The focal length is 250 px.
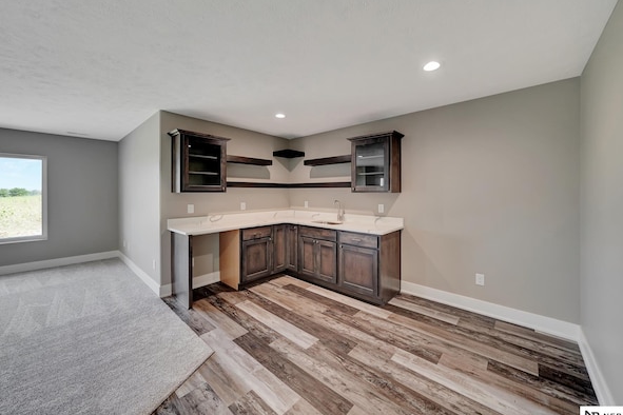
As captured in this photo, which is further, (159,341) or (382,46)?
(159,341)

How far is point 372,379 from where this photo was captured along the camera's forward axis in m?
1.93

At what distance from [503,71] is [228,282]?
4141 millimetres

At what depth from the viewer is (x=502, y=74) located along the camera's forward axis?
2.26m

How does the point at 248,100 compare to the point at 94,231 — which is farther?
the point at 94,231

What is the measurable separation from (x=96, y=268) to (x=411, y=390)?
556cm

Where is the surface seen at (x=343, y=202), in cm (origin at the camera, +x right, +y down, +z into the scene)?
(53, -8, 418)

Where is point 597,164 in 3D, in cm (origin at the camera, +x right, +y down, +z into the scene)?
(214, -32, 181)

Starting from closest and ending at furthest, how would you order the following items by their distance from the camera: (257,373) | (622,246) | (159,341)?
(622,246) → (257,373) → (159,341)

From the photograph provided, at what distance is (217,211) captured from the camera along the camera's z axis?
13.1ft

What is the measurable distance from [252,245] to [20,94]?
3.09 metres

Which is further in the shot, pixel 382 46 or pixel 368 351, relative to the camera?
pixel 368 351

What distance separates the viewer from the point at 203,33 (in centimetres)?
174

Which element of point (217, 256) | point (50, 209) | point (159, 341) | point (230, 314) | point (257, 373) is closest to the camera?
point (257, 373)

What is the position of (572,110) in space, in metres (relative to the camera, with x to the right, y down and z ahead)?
(2.48, -0.92, 2.29)

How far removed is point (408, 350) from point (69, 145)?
262 inches

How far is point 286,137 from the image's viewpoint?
16.0ft

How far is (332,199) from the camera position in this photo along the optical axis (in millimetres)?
4323

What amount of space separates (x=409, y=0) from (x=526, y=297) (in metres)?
2.97

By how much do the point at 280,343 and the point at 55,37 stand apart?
2.95 metres

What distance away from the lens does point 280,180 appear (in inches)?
193

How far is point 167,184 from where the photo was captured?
11.3ft

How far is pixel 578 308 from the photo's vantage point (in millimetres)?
2336
